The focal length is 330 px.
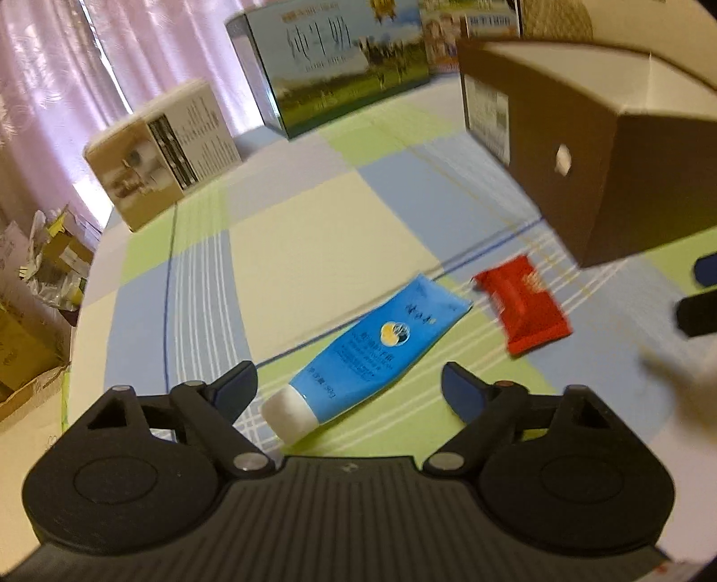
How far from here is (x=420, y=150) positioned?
34.1 centimetres

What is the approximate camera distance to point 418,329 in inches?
7.74

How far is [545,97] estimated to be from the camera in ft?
0.563

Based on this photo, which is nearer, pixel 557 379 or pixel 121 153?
pixel 557 379

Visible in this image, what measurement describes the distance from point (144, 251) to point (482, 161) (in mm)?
384

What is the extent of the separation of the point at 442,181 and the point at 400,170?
0.157 ft

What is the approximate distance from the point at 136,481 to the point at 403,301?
18.6cm

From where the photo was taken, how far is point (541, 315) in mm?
171

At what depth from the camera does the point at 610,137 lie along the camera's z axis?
0.404 ft

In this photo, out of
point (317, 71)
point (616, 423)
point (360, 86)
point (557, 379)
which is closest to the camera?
point (616, 423)

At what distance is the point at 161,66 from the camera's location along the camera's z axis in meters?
0.922

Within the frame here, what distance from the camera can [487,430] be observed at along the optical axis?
70mm

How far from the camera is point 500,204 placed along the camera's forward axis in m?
0.257

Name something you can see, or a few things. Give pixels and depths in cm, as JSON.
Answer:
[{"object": "checked tablecloth", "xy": [287, 250], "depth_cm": 27.7}, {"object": "blue tube", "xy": [372, 353], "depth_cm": 18.7}, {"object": "red snack packet", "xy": [522, 309], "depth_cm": 17.3}]

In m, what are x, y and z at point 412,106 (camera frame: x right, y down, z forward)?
(0.091, -0.260, 0.430)

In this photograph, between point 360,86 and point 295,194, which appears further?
point 360,86

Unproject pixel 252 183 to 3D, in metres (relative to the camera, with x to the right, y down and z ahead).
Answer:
(-0.116, -0.122, 0.374)

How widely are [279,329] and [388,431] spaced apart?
0.339 feet
